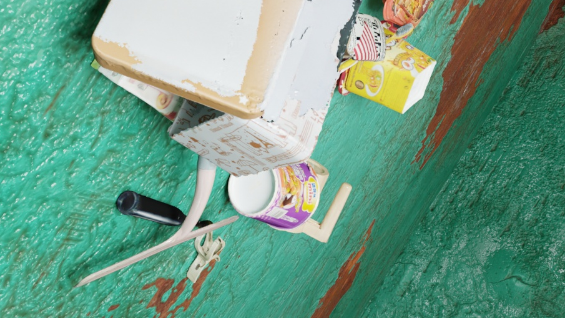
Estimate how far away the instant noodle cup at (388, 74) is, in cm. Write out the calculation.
Opposite edges: (339, 66), (424, 94)
True size across the view: about 14.2 cm
Size in the image = sqrt((424 - 339)^2 + (94 - 66)^2) = 89 px
Focal length: about 570 px
Depth = focal length * true size / size in the image = 570 * 14.2 / 89 = 90.9 cm
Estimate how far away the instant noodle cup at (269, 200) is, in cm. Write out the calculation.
Opposite edges: (227, 191), (321, 191)
True size across the view: about 13.3 cm
Size in the image = 321 - 227 = 94 px
Depth = focal length * true size / size in the image = 570 * 13.3 / 94 = 80.6 cm
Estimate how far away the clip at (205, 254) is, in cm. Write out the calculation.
Opposite edges: (211, 232), (193, 283)
True size across the view: about 8.0 cm
Size in the image = sqrt((211 - 193)^2 + (283 - 232)^2) = 54 px
Depth = focal length * true size / size in the image = 570 * 8.0 / 54 = 84.4 cm
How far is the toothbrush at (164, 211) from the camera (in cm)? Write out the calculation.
Opposite edges: (117, 197), (202, 227)
True size across the view: about 11.0 cm
Size in the image = sqrt((202 - 117)^2 + (227 - 197)^2) = 90 px
Depth = focal length * true size / size in the image = 570 * 11.0 / 90 = 69.7 cm
